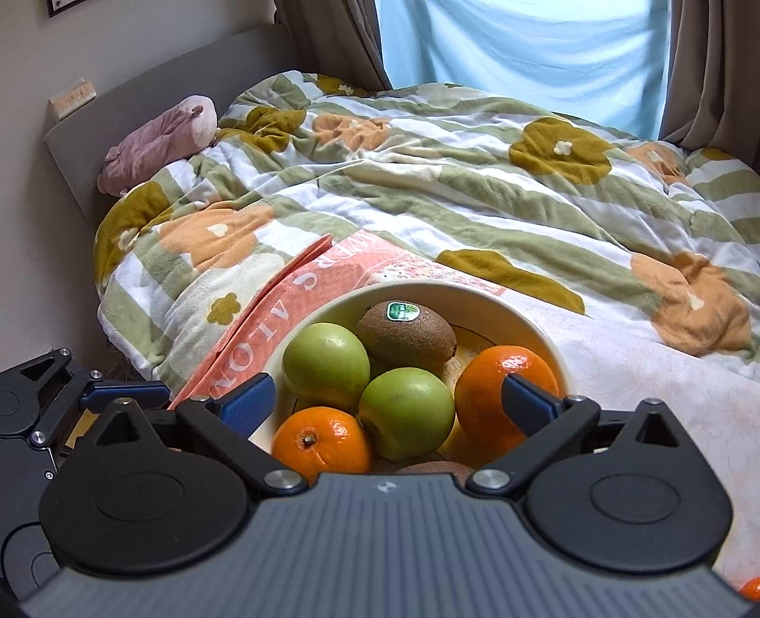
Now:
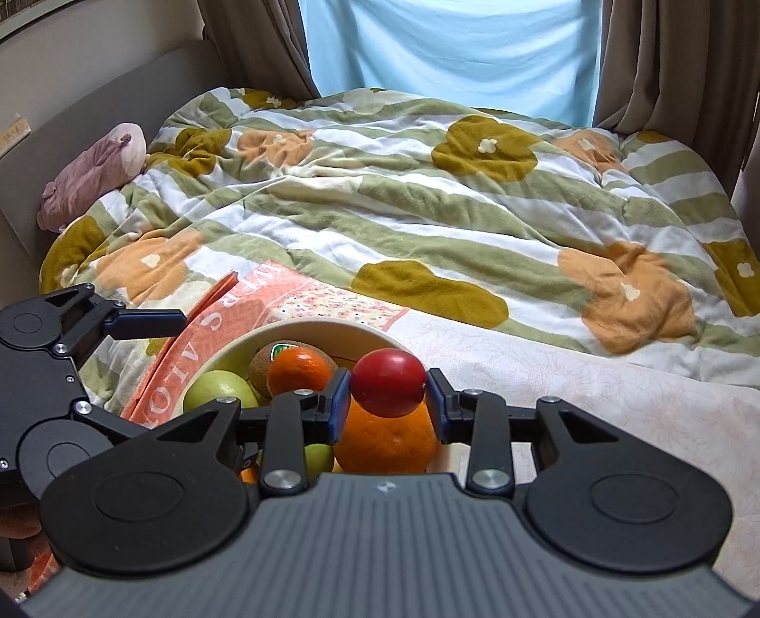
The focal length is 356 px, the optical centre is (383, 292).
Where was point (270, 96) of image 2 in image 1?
[343, 84]
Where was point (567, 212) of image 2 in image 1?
[639, 218]
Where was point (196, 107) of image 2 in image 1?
[268, 87]
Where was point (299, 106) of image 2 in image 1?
[372, 95]
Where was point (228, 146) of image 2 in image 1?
[303, 126]
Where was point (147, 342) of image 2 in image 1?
[210, 309]
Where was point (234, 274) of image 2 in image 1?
[329, 237]
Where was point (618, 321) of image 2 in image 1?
[683, 328]
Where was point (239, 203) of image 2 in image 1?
[312, 182]
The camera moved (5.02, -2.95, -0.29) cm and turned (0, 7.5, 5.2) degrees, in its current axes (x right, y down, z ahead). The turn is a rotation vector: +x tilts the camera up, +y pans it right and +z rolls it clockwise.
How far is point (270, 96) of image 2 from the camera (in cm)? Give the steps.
Match in image 1: (343, 84)
Lens distortion: too large to triangulate
Depth by eye: about 121.6 cm
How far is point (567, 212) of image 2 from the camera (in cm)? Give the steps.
Match in image 1: (639, 218)
Lens distortion: too large to triangulate
Depth by eye: about 61.2 cm
